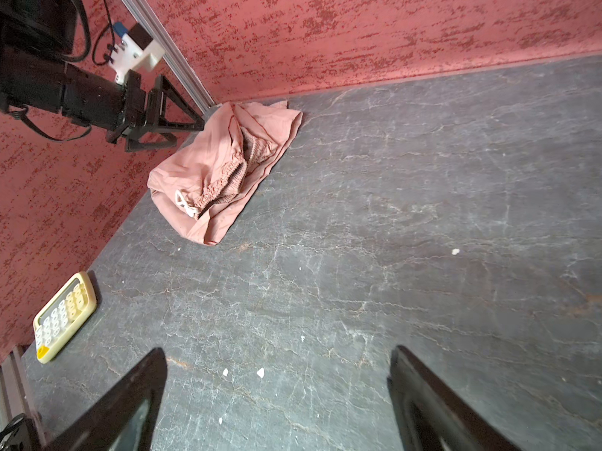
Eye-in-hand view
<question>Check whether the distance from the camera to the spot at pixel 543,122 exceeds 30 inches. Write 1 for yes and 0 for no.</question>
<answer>0</answer>
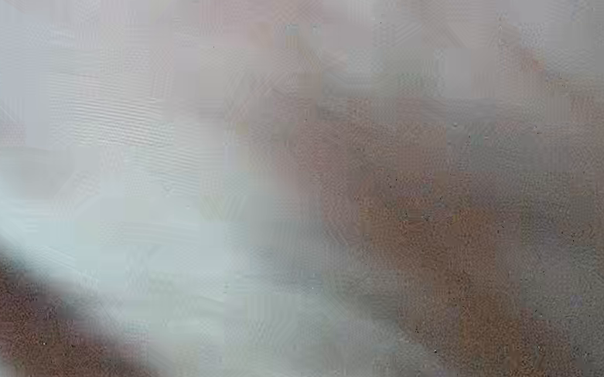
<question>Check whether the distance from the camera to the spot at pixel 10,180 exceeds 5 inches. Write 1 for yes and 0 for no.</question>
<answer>1</answer>
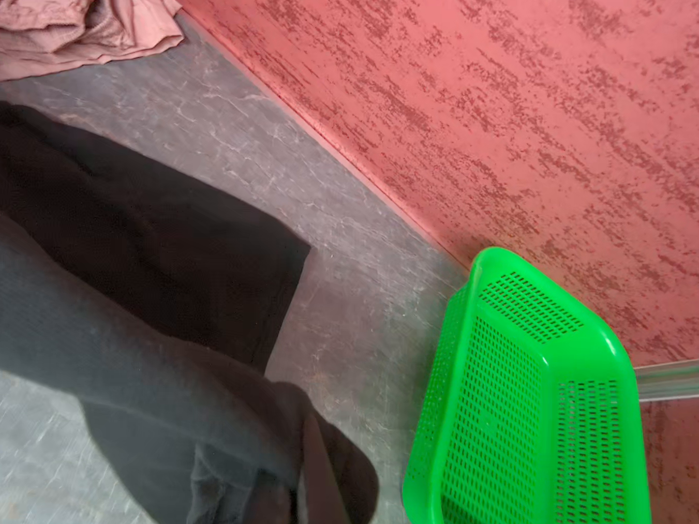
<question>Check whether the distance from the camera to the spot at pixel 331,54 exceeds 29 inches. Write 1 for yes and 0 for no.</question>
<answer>0</answer>
